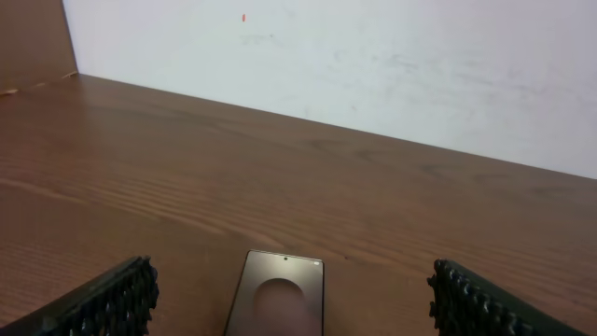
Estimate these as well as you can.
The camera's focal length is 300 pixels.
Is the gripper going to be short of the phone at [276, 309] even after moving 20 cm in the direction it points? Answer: No.
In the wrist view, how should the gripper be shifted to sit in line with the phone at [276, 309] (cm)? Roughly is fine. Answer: Left by 2 cm; down by 15 cm.
